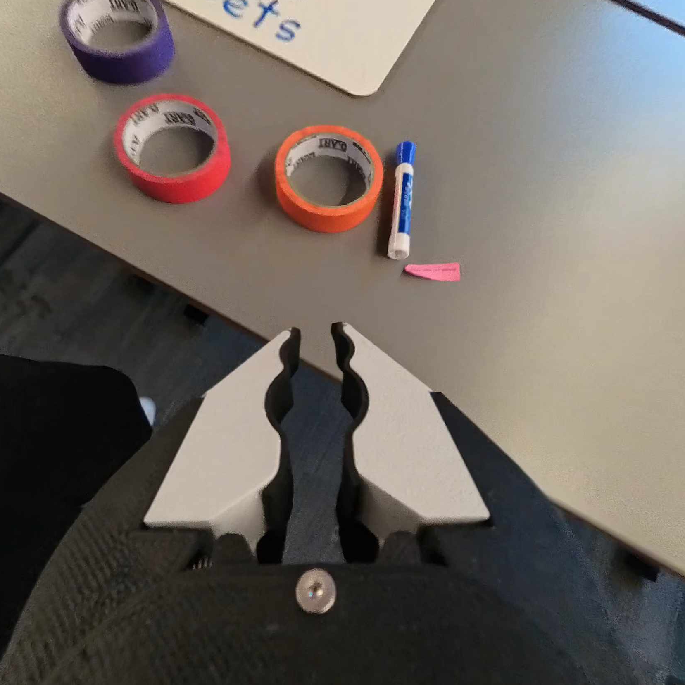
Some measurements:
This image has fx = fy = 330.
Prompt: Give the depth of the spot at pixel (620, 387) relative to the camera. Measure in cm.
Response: ~31.4 centimeters.

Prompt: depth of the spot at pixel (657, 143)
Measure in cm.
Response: ~40.4 centimeters.

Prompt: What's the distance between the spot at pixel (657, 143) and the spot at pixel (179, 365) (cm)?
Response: ~106.6 centimeters.

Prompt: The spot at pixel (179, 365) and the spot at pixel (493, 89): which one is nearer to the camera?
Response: The spot at pixel (493, 89).

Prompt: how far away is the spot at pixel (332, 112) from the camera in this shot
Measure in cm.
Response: ~35.4 centimeters.

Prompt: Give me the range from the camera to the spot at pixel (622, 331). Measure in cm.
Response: ~33.0 centimeters.

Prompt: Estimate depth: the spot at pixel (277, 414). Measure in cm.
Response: ~10.0 centimeters.

